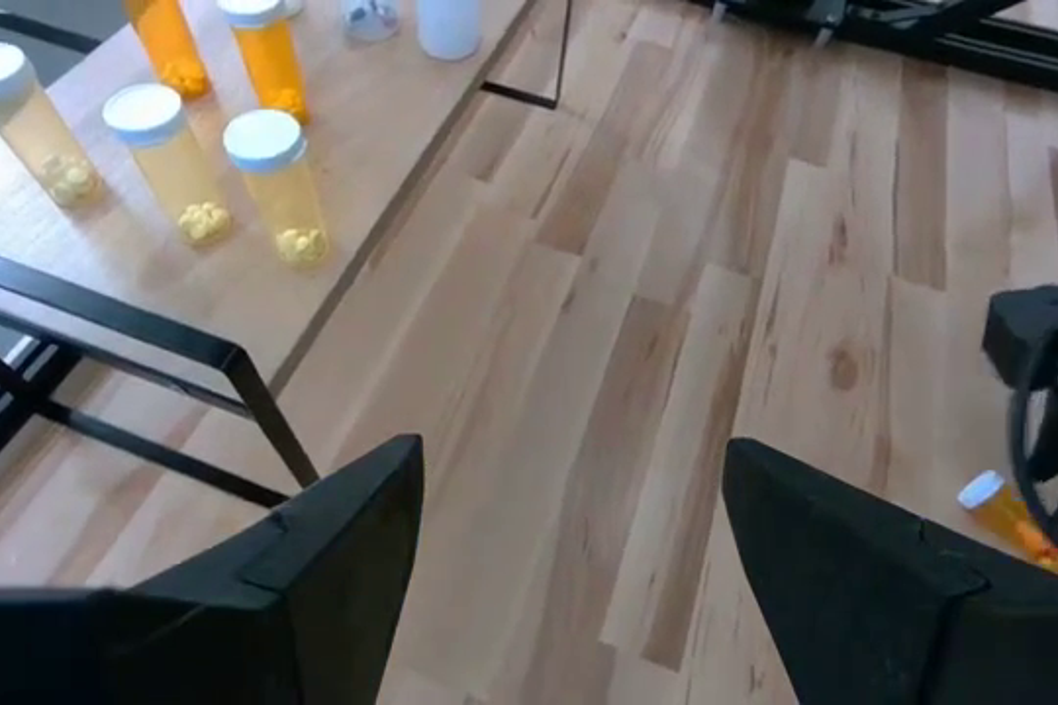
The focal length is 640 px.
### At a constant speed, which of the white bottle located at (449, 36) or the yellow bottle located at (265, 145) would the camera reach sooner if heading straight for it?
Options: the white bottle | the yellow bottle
the yellow bottle

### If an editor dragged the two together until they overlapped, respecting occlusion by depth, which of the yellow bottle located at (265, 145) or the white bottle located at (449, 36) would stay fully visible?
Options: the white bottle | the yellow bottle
the yellow bottle

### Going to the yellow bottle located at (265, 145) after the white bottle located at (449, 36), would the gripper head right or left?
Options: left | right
left

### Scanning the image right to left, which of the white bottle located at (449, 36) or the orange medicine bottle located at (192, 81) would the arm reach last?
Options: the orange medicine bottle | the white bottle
the orange medicine bottle

